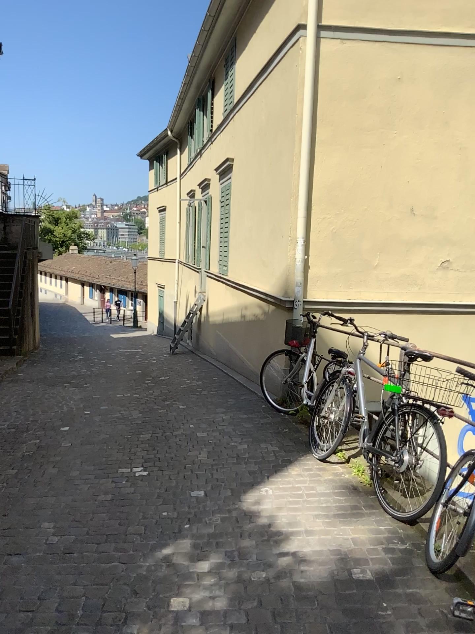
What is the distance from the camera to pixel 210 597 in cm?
241

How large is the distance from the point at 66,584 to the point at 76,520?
68 cm

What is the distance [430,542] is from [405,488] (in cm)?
74

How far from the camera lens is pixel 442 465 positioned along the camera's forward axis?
2982mm

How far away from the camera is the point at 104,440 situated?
471 centimetres

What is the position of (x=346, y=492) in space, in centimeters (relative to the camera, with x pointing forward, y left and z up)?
(355, -73, -120)

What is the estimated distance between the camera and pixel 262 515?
3.23 m

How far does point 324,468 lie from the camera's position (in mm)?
4004

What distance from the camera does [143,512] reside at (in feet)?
10.7

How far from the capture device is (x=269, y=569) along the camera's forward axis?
2.62 metres

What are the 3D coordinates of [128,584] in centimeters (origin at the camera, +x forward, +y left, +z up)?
(252, 53, -129)

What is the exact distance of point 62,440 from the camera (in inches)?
184

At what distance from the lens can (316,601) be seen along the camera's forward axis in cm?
236

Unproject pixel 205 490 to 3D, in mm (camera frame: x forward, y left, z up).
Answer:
(3613, 227, -1200)
